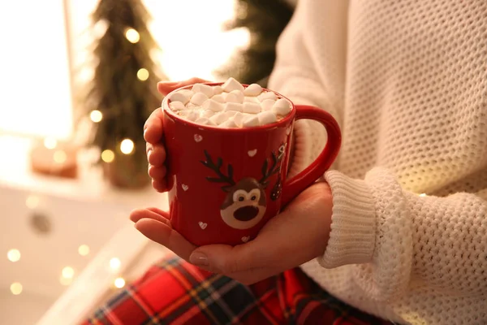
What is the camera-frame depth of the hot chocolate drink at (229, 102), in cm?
43.7
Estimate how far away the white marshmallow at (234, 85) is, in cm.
47.6
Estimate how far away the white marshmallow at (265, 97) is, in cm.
46.6
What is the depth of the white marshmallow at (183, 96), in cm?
45.3
